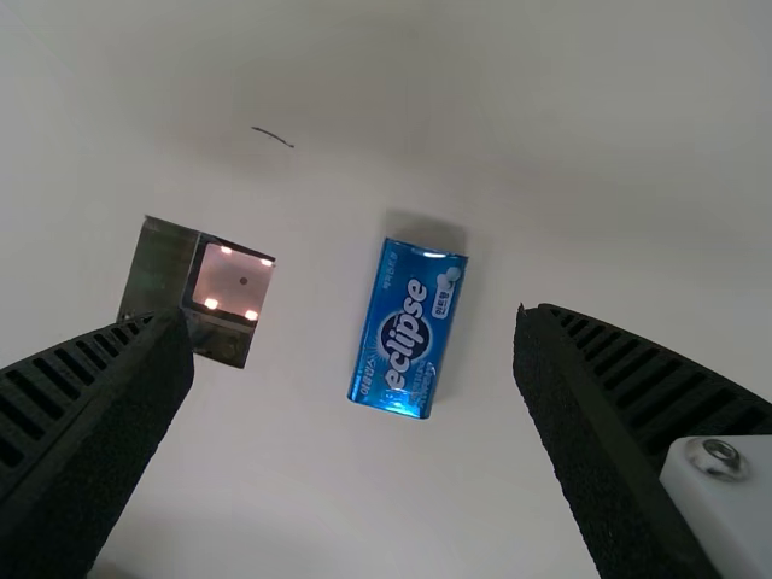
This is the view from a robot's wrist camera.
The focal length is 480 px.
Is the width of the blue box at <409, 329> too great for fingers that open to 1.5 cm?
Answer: Yes.
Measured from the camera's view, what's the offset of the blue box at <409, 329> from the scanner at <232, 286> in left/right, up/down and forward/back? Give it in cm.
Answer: right by 8.6, down by 1.9, back by 2.6
